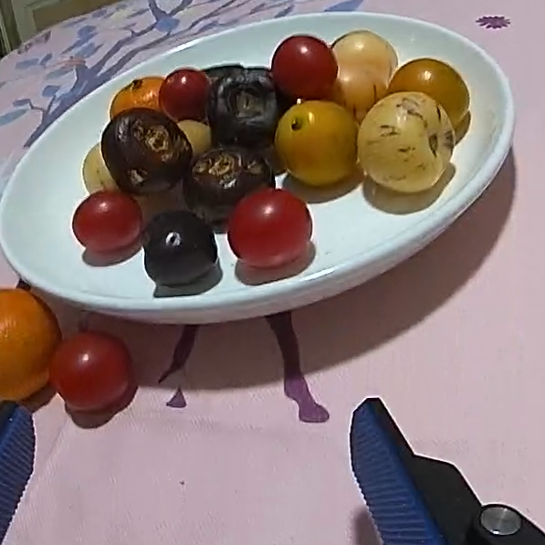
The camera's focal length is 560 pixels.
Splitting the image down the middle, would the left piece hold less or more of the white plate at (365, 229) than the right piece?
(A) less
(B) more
A
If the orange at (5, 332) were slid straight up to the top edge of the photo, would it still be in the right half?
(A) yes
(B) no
B
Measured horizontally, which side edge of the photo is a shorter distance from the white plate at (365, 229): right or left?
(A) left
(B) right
B
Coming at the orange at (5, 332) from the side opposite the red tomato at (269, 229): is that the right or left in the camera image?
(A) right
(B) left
B
